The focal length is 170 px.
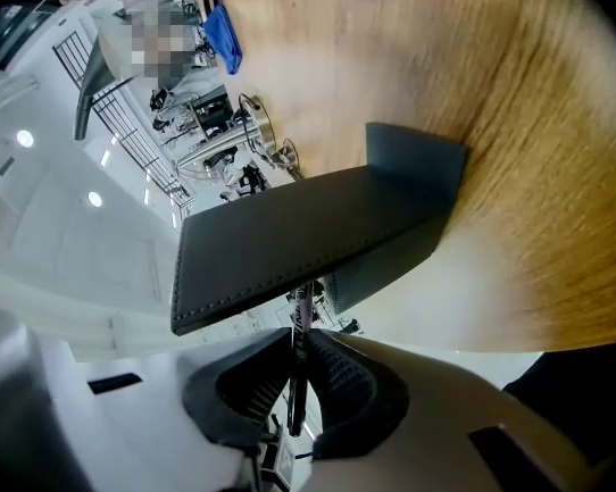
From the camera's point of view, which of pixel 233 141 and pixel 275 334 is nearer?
pixel 275 334

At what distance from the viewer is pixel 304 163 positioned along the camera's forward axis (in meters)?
0.280

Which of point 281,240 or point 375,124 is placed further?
point 375,124

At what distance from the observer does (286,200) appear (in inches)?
3.84

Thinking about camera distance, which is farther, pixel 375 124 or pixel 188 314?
pixel 375 124

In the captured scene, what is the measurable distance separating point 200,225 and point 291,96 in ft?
0.732

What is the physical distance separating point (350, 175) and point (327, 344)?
112 millimetres

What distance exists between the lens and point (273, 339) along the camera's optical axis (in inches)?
3.28

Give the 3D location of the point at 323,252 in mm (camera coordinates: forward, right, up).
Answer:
(66, 6, -3)

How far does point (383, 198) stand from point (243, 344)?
110 mm

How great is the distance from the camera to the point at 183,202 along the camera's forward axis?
14.627 feet

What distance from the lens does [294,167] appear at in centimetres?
31.0

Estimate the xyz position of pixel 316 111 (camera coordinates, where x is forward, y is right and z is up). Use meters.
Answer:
(0.170, 0.011, 0.155)

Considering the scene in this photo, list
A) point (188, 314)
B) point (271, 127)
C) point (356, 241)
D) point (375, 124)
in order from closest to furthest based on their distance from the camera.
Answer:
1. point (188, 314)
2. point (356, 241)
3. point (375, 124)
4. point (271, 127)

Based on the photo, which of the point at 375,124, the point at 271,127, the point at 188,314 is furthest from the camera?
the point at 271,127

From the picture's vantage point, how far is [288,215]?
8.6cm

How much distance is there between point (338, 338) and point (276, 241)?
6.3 cm

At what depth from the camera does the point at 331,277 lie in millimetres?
69

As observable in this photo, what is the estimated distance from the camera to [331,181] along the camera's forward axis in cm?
11.3

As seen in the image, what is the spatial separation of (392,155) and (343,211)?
0.227 feet

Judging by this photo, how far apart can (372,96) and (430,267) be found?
0.497 feet

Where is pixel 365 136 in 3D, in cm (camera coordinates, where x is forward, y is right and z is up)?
(13.2, 5.0, 9.5)

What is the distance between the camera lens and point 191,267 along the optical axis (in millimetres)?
64
